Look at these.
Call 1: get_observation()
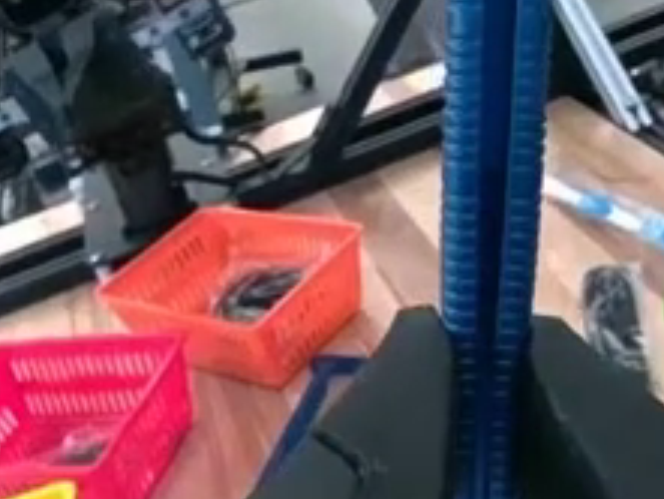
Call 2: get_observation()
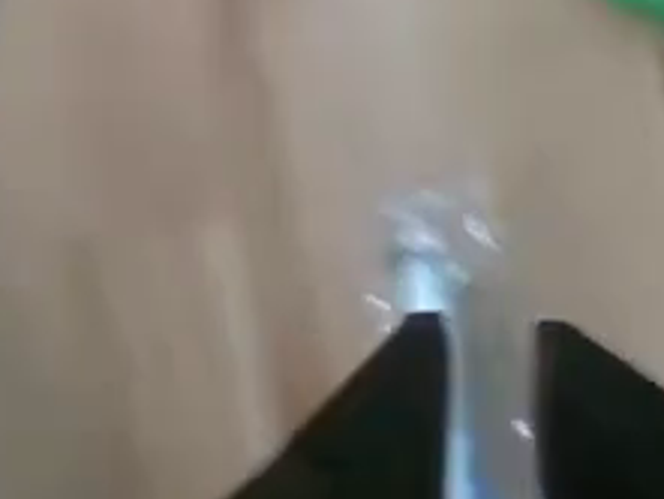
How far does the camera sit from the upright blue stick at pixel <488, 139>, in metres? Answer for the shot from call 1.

0.088

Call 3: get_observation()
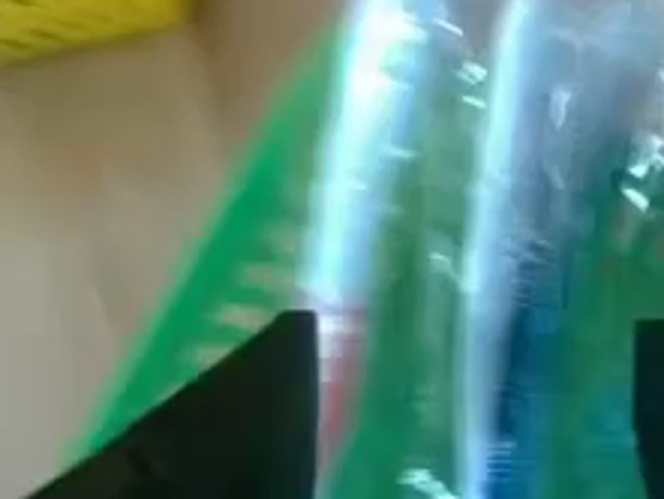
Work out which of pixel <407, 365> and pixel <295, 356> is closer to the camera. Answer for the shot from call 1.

pixel <407, 365>

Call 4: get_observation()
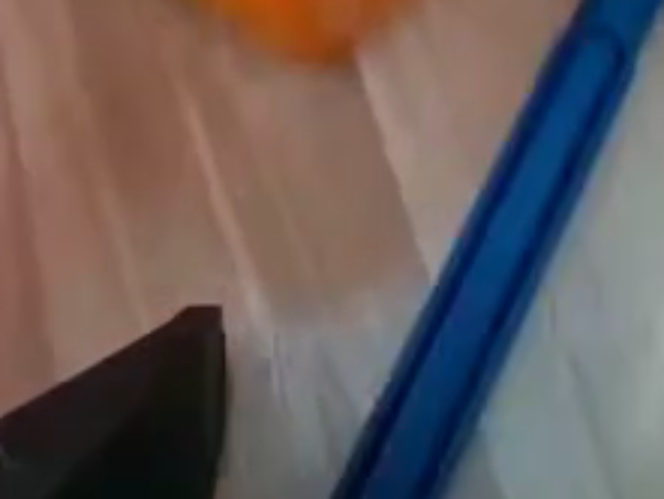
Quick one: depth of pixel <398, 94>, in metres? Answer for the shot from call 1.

0.904

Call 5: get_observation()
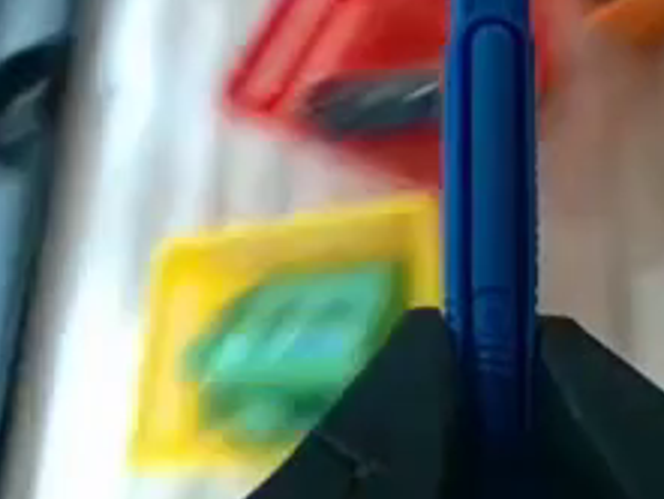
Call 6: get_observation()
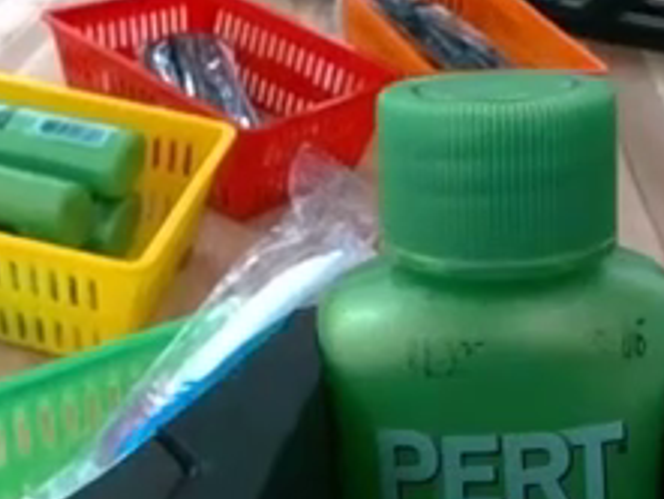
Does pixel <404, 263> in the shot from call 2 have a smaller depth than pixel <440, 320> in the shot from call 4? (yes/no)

no

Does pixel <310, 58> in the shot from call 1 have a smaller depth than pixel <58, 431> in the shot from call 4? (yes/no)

no

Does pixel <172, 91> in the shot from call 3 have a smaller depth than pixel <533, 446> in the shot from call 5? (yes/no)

no

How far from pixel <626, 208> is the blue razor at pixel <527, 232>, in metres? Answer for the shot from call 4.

0.014

